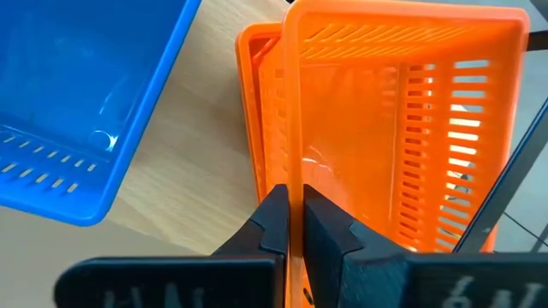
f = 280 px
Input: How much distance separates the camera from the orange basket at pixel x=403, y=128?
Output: Roughly 215 millimeters
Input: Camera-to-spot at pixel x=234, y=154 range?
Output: Roughly 224 millimeters
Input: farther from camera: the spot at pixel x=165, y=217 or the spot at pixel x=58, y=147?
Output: The spot at pixel x=165, y=217
